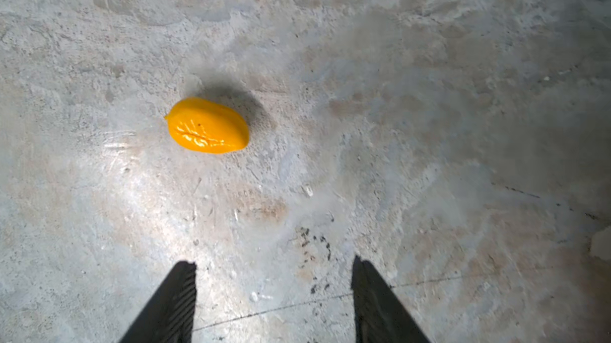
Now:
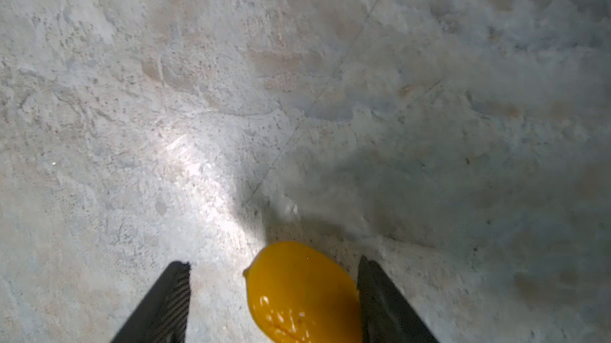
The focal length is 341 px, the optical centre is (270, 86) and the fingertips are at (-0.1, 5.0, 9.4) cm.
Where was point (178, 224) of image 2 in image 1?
[122, 107]
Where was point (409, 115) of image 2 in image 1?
[262, 13]
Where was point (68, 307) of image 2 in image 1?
[38, 188]
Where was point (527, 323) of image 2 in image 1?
[340, 130]
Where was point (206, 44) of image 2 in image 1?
out of view
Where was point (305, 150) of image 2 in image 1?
[203, 42]
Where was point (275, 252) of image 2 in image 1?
[186, 102]
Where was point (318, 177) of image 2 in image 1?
[213, 59]
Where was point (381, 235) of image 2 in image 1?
[253, 90]
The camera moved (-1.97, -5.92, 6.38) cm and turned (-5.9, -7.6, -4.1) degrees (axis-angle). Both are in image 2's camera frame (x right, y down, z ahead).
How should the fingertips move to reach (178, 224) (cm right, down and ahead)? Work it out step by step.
In image 1: (122, 107)
Lens distortion: small
Without the rotation = (122, 107) rotated by (5.9, 7.6, 4.1) degrees = (173, 63)
Parallax in y = 63 - 224 = -161 px
Pixels from centre = 63 - 86 = -23 px
Depth = (focal length * move down - pixels from centre * move ahead) / parallax = (341 * (-5.92) - (-23) * 6.38) / (-161) = (-2018.72 - (-146.74)) / (-161) = -1871.98 / (-161) = 11.6 cm
Right of the camera: about -3.1 cm
Down from the camera: about 4.4 cm
From the fingertips = (right, down, depth) - fingertips = (-3.1, 4.4, 11.6) - (-0.1, 5.0, 9.4) = (-3.0, -0.6, 2.2) cm
Between the fingers? no
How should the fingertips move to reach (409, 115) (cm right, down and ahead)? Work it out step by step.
In image 1: (262, 13)
Lens distortion: small
Without the rotation = (262, 13) rotated by (5.9, 7.6, 4.1) degrees = (315, -24)
Parallax in y = -24 - 115 = -139 px
Pixels from centre = -24 - 86 = -110 px
Depth = (focal length * move down - pixels from centre * move ahead) / parallax = (341 * (-5.92) - (-110) * 6.38) / (-139) = (-2018.72 - (-701.8)) / (-139) = -1316.92 / (-139) = 9.5 cm
Right of the camera = (x - centre x) * depth / focal length = (409 - 270) * 9.5 / 341 = 3.9 cm
Down from the camera = (y - centre y) * depth / focal length = (115 - 86) * 9.5 / 341 = 0.8 cm
From the fingertips = (right, down, depth) - fingertips = (3.9, 0.8, 9.5) - (-0.1, 5.0, 9.4) = (4.0, -4.2, 0.1) cm
Between the fingers? no
